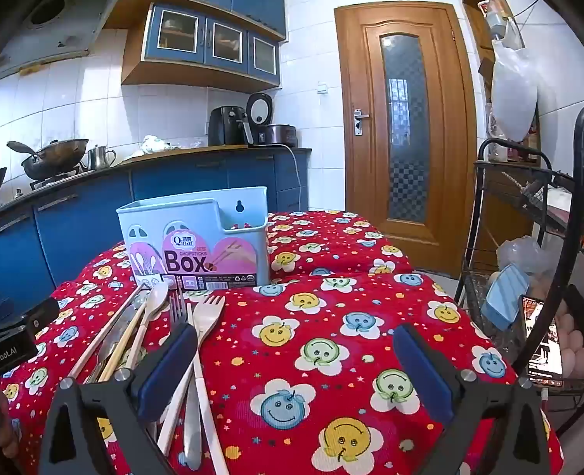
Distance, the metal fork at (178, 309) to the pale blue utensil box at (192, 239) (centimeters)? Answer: About 7.7 centimetres apart.
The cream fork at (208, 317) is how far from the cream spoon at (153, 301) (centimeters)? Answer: Just about 8.1 centimetres.
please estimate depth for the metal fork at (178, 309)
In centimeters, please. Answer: Approximately 21.1 centimetres.
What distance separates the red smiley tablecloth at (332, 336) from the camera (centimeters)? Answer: Roughly 17.7 centimetres from the viewpoint.
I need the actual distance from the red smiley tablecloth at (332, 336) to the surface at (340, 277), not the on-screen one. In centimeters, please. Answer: Estimated: 12.1 centimetres.
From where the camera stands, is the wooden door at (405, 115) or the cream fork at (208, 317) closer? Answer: Closer: the cream fork
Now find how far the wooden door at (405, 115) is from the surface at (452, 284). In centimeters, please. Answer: They're about 109.6 centimetres apart.
